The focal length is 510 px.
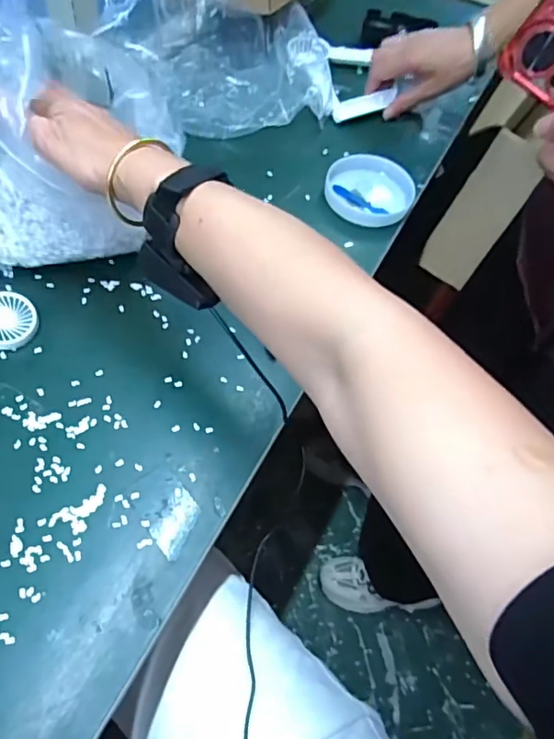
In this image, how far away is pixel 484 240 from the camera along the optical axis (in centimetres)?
78.9

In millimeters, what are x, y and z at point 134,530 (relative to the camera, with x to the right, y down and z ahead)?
(-114, 130, 390)

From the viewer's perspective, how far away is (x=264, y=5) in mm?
714

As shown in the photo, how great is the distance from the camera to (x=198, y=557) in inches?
15.26

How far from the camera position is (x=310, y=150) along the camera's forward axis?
2.215ft

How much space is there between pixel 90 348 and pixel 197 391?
11.2 centimetres

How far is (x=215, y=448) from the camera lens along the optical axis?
0.439 meters

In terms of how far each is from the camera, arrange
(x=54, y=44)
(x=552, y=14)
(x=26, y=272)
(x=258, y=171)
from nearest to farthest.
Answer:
(x=552, y=14), (x=54, y=44), (x=26, y=272), (x=258, y=171)

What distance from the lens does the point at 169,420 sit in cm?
44.7

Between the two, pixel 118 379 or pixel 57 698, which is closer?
pixel 57 698

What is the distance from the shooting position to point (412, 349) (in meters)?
0.255

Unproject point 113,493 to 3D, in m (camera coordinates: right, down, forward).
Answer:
(-0.135, 0.103, 0.403)

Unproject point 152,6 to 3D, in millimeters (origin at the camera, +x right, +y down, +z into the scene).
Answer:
(-156, -438, 650)

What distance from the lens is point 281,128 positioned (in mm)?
681

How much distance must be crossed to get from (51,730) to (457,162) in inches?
34.23

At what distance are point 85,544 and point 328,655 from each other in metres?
0.858

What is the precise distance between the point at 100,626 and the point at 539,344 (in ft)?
1.527

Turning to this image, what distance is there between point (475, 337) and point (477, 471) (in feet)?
1.968

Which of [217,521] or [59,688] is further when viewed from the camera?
[217,521]

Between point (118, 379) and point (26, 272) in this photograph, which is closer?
point (118, 379)

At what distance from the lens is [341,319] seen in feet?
0.910

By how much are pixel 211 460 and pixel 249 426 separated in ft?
0.152

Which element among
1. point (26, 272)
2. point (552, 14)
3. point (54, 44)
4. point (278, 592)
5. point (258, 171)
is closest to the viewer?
point (552, 14)
